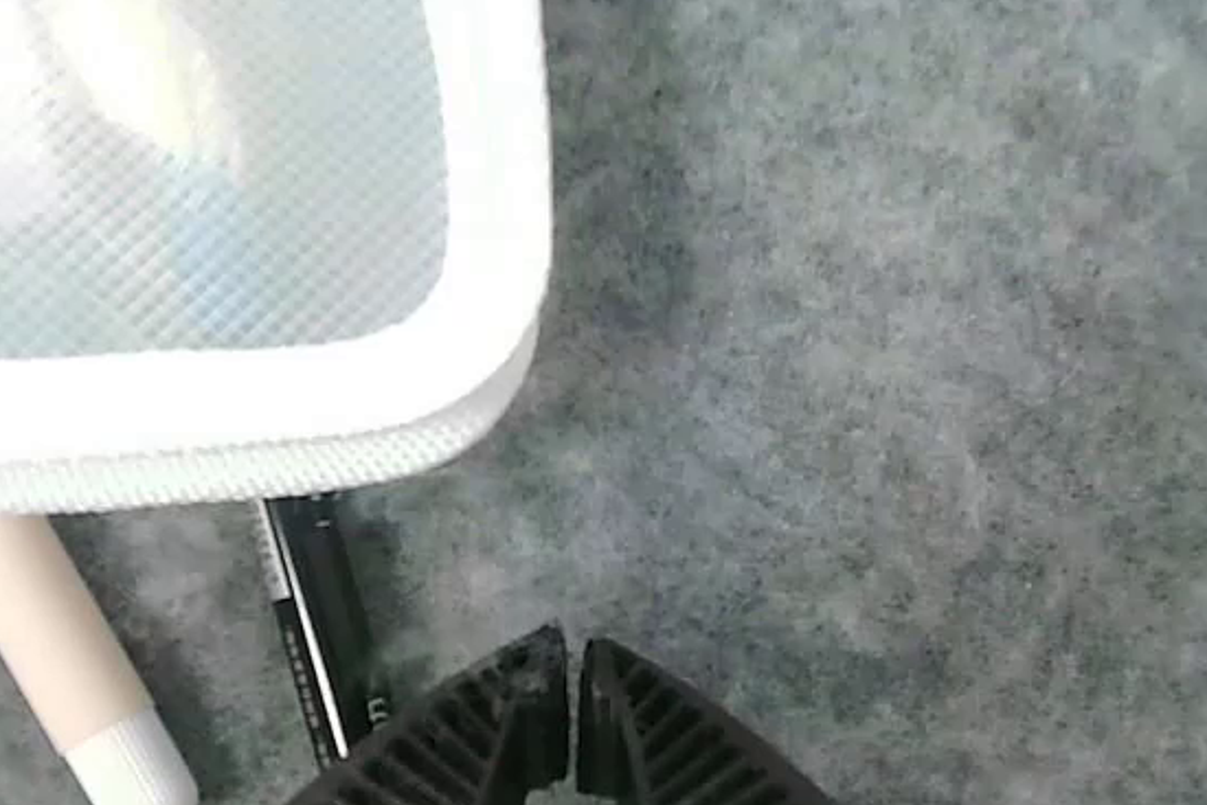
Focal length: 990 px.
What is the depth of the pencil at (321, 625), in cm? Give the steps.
Real size: about 1.1 cm
Edge pixels: (282, 636), (364, 614)
Size in the image = sqrt((364 - 282)^2 + (636 - 614)^2) = 85 px
Depth = focal length * real size / size in the image = 990 * 1.1 / 85 = 12.8 cm
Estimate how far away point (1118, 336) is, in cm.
14.6
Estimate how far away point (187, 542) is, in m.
0.135
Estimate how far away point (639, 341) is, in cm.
14.2
